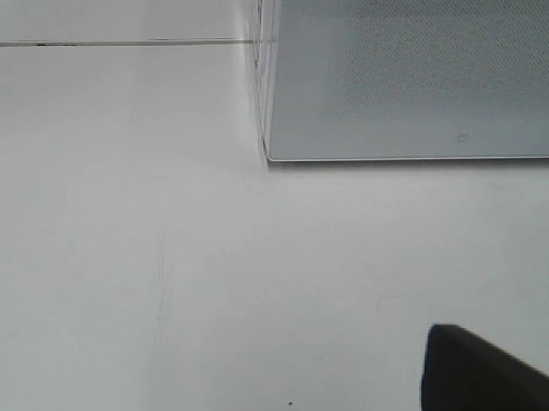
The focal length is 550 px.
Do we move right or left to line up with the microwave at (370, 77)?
right
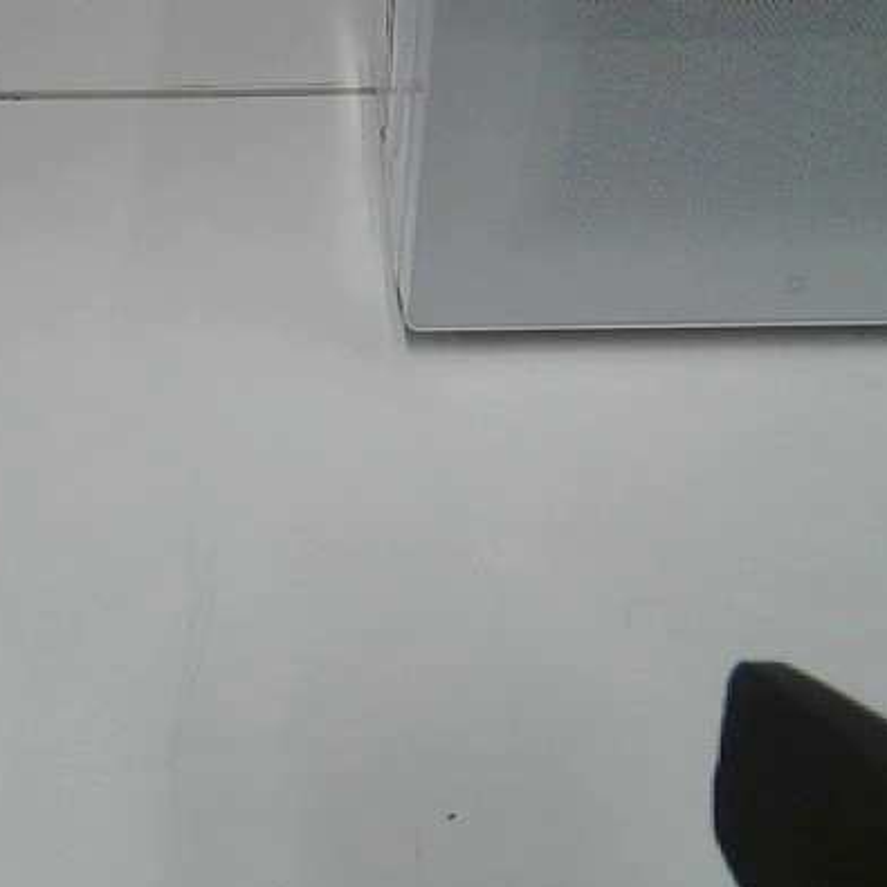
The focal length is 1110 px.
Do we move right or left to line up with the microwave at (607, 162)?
right
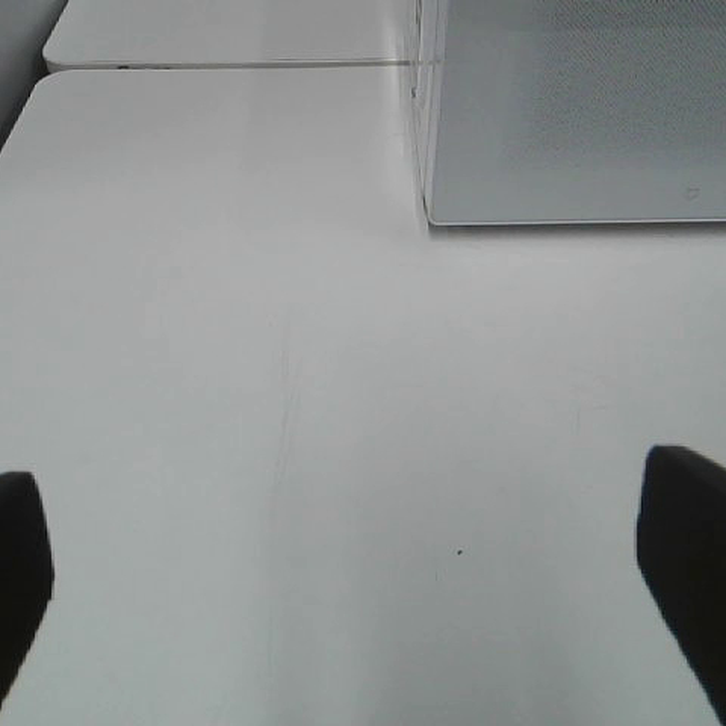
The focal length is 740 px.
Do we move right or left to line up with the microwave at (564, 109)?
right
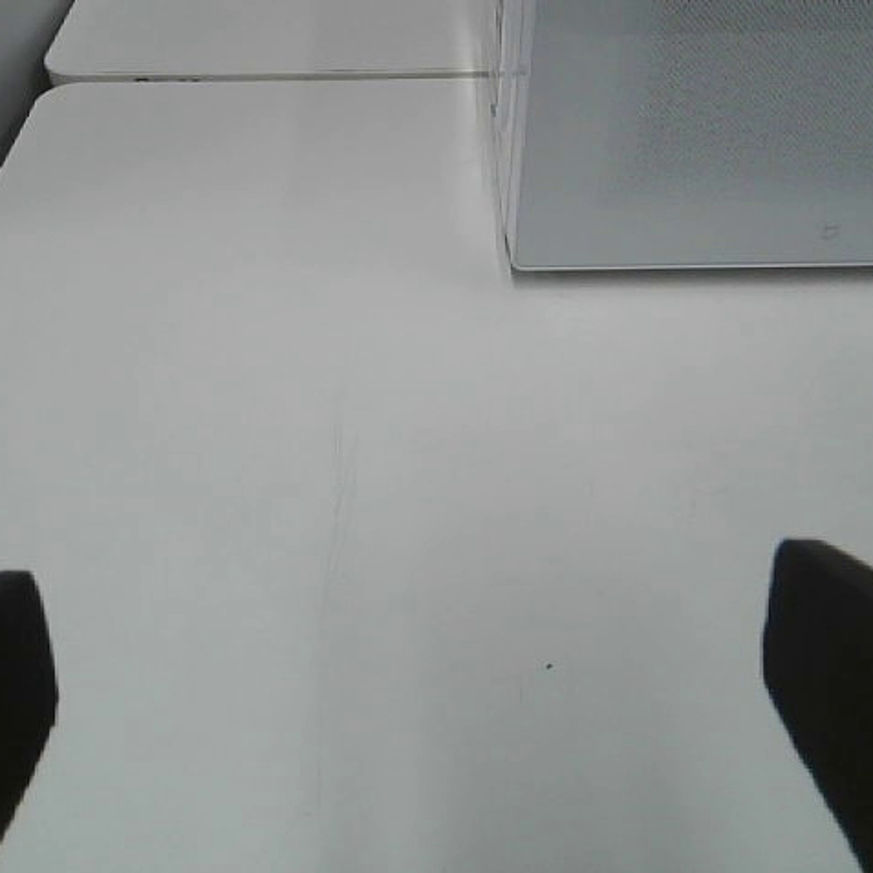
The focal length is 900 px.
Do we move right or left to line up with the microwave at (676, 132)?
right
